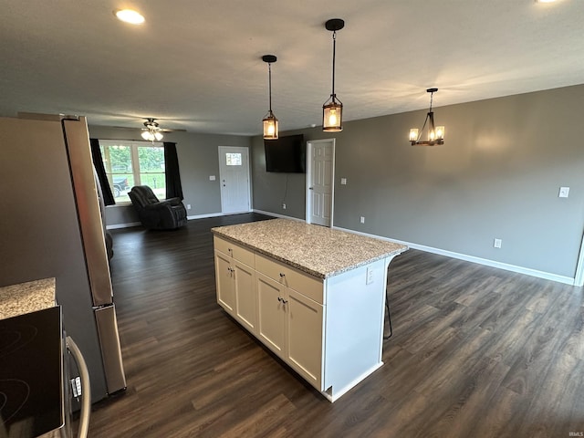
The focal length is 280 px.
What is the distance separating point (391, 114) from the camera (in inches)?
191

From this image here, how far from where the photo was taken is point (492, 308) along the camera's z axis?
289 centimetres

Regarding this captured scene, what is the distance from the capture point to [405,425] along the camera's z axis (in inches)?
63.6

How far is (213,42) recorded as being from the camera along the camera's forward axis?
203 centimetres

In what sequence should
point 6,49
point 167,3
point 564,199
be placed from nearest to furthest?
point 167,3
point 6,49
point 564,199

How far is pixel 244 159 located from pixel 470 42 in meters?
6.93

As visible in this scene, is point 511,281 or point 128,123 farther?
point 128,123

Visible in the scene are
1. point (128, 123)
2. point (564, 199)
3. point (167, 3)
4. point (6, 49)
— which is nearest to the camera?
point (167, 3)

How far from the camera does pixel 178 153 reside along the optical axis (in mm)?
7133

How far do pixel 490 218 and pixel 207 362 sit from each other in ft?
13.3

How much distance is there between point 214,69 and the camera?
8.46 ft

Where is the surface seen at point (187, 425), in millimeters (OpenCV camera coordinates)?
(-603, 1192, 1615)

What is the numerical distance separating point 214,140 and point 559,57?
22.8ft

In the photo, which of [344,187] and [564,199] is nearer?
[564,199]

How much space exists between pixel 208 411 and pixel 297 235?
4.40 ft

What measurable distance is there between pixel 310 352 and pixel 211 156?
6.87 metres

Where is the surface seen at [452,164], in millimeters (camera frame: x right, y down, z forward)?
(2424, -822, 4238)

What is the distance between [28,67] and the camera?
245 centimetres

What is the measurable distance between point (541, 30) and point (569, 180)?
7.55ft

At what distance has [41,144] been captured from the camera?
4.64ft

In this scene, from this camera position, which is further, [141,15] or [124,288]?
[124,288]

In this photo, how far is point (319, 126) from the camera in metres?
6.16

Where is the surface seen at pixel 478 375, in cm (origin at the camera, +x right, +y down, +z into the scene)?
(133, 111, 199)
